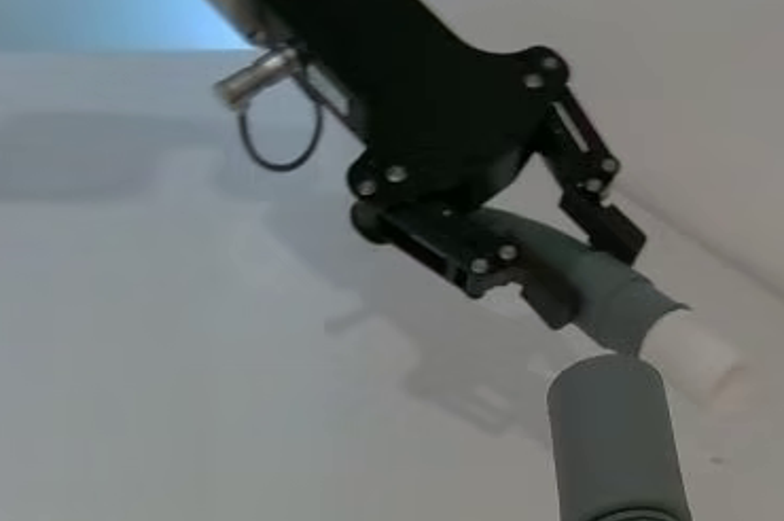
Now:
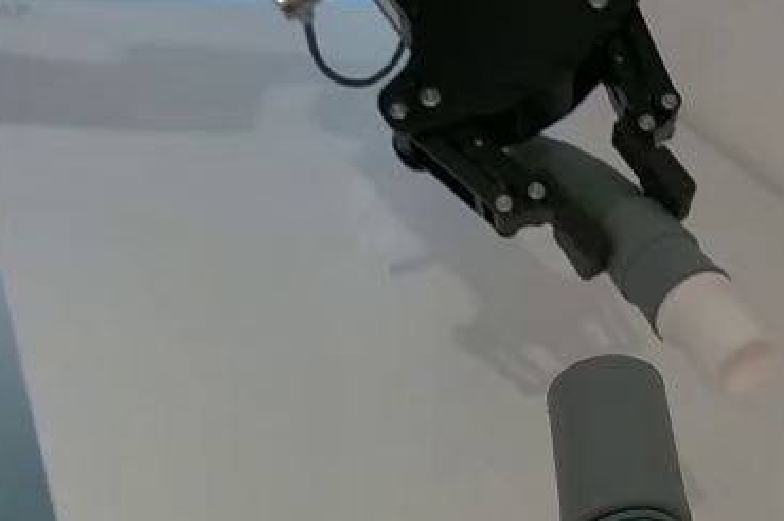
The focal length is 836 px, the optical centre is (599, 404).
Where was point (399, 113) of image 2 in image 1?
moved
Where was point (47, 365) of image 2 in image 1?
out of view
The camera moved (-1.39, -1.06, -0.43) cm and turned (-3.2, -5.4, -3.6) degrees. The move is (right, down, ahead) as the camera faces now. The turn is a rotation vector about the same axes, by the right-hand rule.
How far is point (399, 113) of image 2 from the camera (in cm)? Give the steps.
Same point in image 1: it moved, so can't triangulate
Depth by eye ~ 24.5 cm
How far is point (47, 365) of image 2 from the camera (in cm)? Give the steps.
Same point in image 1: out of view, so can't triangulate
Depth by eye ~ 34.7 cm
